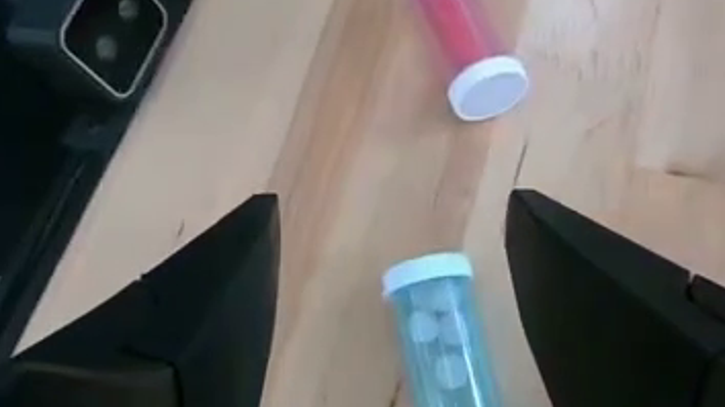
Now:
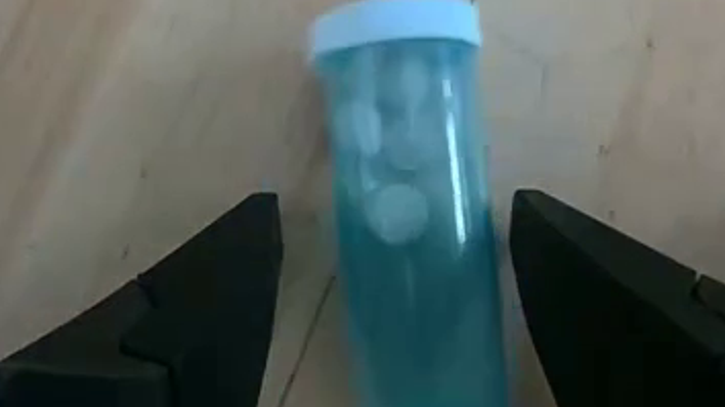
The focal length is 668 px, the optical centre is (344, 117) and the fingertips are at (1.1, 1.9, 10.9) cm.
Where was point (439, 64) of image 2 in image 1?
[448, 290]
